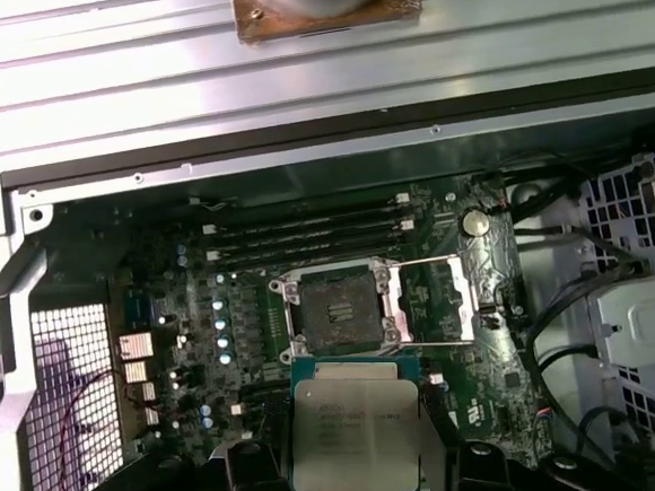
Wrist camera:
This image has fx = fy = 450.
closest between pixel (609, 395) and pixel (88, 467) - Pixel (88, 467)
more distant of pixel (23, 205) / the cpu cover at (435, 299) - The cpu cover at (435, 299)
true distance the cpu cover at (435, 299) to pixel (472, 243) - 5 cm
nearest to cam (pixel (46, 487)|pixel (472, 243)) - Pixel (46, 487)
pixel (495, 440) observed depth - 34 cm
lens-to-pixel (287, 34) distance - 38 cm
direct distance pixel (88, 467)–pixel (46, 487) - 5 cm
